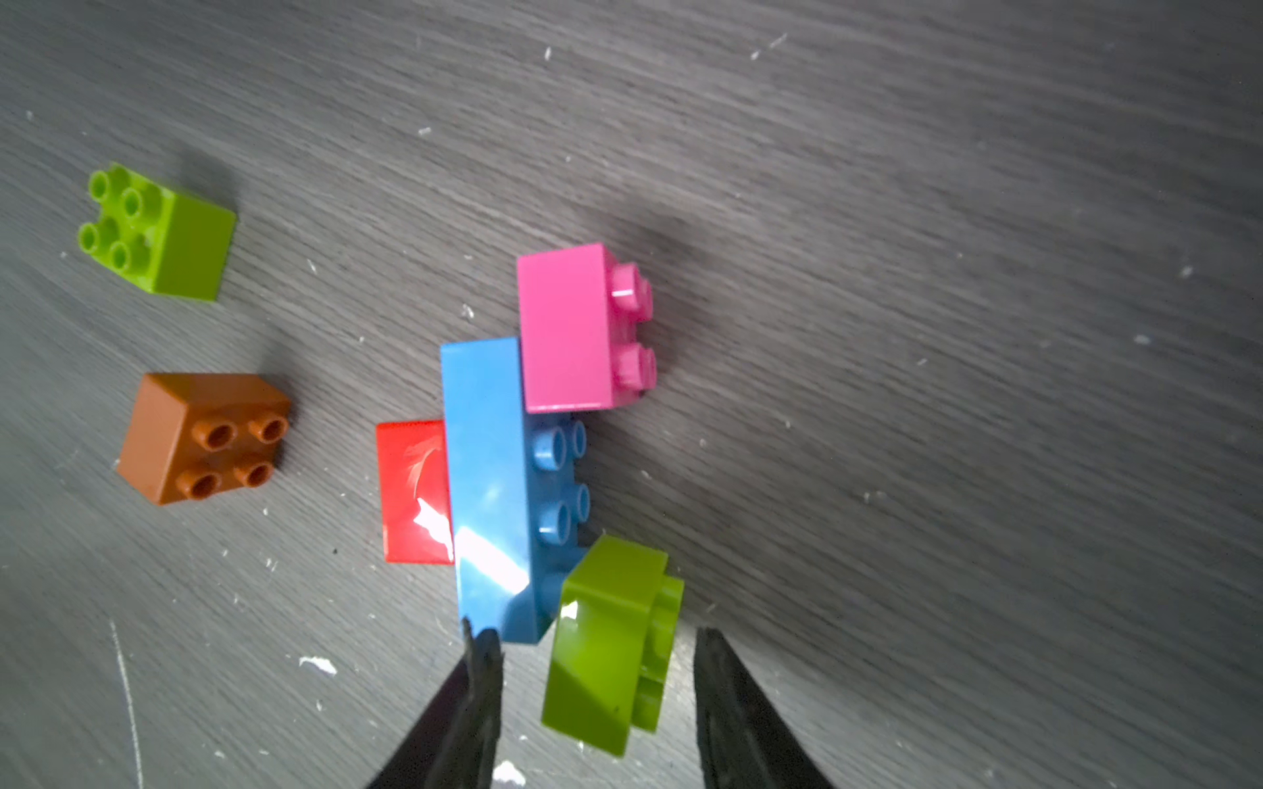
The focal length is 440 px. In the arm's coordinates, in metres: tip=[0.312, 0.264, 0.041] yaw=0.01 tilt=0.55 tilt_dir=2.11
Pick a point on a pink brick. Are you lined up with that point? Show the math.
Pink brick: pixel (585, 297)
Spot straight below the gripper: (618, 649)
Offset right in the picture: about -0.005 m
Offset up in the picture: about 0.069 m
Picture right, in the arm's axes = (cos(yaw), sin(yaw)) = (cos(0.01), sin(0.01)) = (1.000, 0.010)
Picture up, in the arm's axes = (-sin(yaw), cos(yaw)) = (-0.010, 1.000)
Move = offset right * picture right + offset up * picture up = -0.005 * (1.000, 0.010) + 0.069 * (-0.010, 1.000) = (-0.006, 0.069) m
Goal = tip + move = (0.312, 0.264) + (-0.006, 0.069) = (0.306, 0.333) m
Length of the move = sqrt((-0.006)^2 + 0.069^2) = 0.069 m
Lined up (within 0.02 m)? 0.069 >= 0.02, so no
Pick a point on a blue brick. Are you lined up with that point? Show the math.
Blue brick: pixel (520, 502)
Spot straight below the gripper: (618, 649)
Offset right in the picture: about -0.019 m
Offset up in the picture: about 0.030 m
Picture right, in the arm's axes = (cos(yaw), sin(yaw)) = (cos(0.01), sin(0.01)) = (1.000, 0.010)
Picture up, in the arm's axes = (-sin(yaw), cos(yaw)) = (-0.010, 1.000)
Move = offset right * picture right + offset up * picture up = -0.019 * (1.000, 0.010) + 0.030 * (-0.010, 1.000) = (-0.019, 0.030) m
Goal = tip + move = (0.312, 0.264) + (-0.019, 0.030) = (0.293, 0.294) m
Length of the move = sqrt((-0.019)^2 + 0.030^2) = 0.036 m
Lined up (within 0.02 m)? 0.036 >= 0.02, so no
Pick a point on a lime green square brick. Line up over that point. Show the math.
Lime green square brick: pixel (160, 237)
Spot straight below the gripper: (618, 649)
Offset right in the picture: about -0.152 m
Offset up in the picture: about 0.096 m
Picture right, in the arm's axes = (cos(yaw), sin(yaw)) = (cos(0.01), sin(0.01)) = (1.000, 0.010)
Picture up, in the arm's axes = (-sin(yaw), cos(yaw)) = (-0.010, 1.000)
Move = offset right * picture right + offset up * picture up = -0.152 * (1.000, 0.010) + 0.096 * (-0.010, 1.000) = (-0.153, 0.094) m
Goal = tip + move = (0.312, 0.264) + (-0.153, 0.094) = (0.159, 0.358) m
Length of the move = sqrt((-0.153)^2 + 0.094^2) = 0.180 m
Lined up before the move (within 0.02 m)? 0.180 >= 0.02, so no
